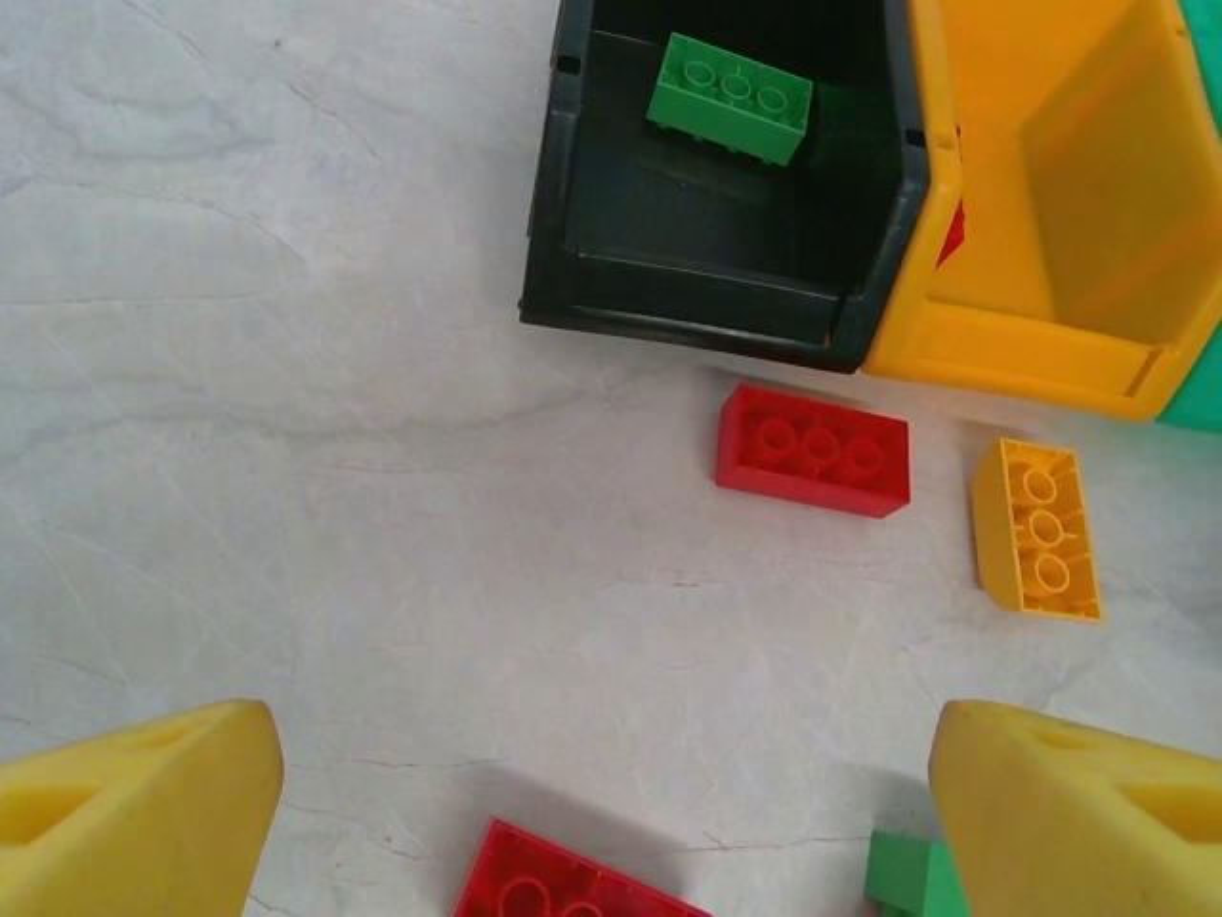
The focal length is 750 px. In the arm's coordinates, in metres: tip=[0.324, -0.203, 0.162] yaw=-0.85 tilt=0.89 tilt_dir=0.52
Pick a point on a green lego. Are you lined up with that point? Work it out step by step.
Green lego: pixel (728, 90)
Going straight down, the gripper lands at: (490, 770)
Gap right in the picture: about 0.083 m
Gap up in the picture: about 0.261 m
Picture right, in the arm's axes = (cos(yaw), sin(yaw)) = (cos(-0.85), sin(-0.85)) = (0.660, -0.751)
Picture up, in the arm's axes = (-sin(yaw), cos(yaw)) = (0.751, 0.660)
Move = gap right * picture right + gap up * picture up = 0.083 * (0.660, -0.751) + 0.261 * (0.751, 0.660) = (0.251, 0.110) m
New position = tip + move = (0.324, -0.203) + (0.251, 0.110) = (0.575, -0.093) m
Length of the move = sqrt(0.251^2 + 0.110^2) = 0.274 m
Lined up (within 0.02 m)? 0.274 >= 0.02, so no
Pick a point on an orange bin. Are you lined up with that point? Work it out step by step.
Orange bin: pixel (1070, 249)
Going straight down, the gripper lands at: (490, 770)
Gap right in the picture: about 0.237 m
Gap up in the picture: about 0.207 m
Picture right, in the arm's axes = (cos(yaw), sin(yaw)) = (cos(-0.85), sin(-0.85)) = (0.660, -0.751)
Picture up, in the arm's axes = (-sin(yaw), cos(yaw)) = (0.751, 0.660)
Move = gap right * picture right + gap up * picture up = 0.237 * (0.660, -0.751) + 0.207 * (0.751, 0.660) = (0.312, -0.041) m
New position = tip + move = (0.324, -0.203) + (0.312, -0.041) = (0.636, -0.244) m
Length of the move = sqrt(0.312^2 + (-0.041)^2) = 0.315 m
Lined up (within 0.02 m)? 0.315 >= 0.02, so no
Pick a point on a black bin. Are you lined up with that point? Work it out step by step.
Black bin: pixel (707, 306)
Going straight down, the gripper lands at: (490, 770)
Gap right in the picture: about 0.060 m
Gap up in the picture: about 0.141 m
Picture right, in the arm's axes = (cos(yaw), sin(yaw)) = (cos(-0.85), sin(-0.85)) = (0.660, -0.751)
Picture up, in the arm's axes = (-sin(yaw), cos(yaw)) = (0.751, 0.660)
Move = gap right * picture right + gap up * picture up = 0.060 * (0.660, -0.751) + 0.141 * (0.751, 0.660) = (0.145, 0.048) m
New position = tip + move = (0.324, -0.203) + (0.145, 0.048) = (0.469, -0.155) m
Length of the move = sqrt(0.145^2 + 0.048^2) = 0.153 m
Lined up (within 0.02 m)? 0.153 >= 0.02, so no
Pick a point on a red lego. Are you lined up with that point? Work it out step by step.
Red lego: pixel (814, 449)
Going straight down, the gripper lands at: (490, 770)
Gap right in the picture: about 0.105 m
Gap up in the picture: about 0.102 m
Picture right, in the arm's axes = (cos(yaw), sin(yaw)) = (cos(-0.85), sin(-0.85)) = (0.660, -0.751)
Picture up, in the arm's axes = (-sin(yaw), cos(yaw)) = (0.751, 0.660)
Move = gap right * picture right + gap up * picture up = 0.105 * (0.660, -0.751) + 0.102 * (0.751, 0.660) = (0.146, -0.012) m
New position = tip + move = (0.324, -0.203) + (0.146, -0.012) = (0.470, -0.215) m
Length of the move = sqrt(0.146^2 + (-0.012)^2) = 0.146 m
Lined up (within 0.02 m)? 0.146 >= 0.02, so no
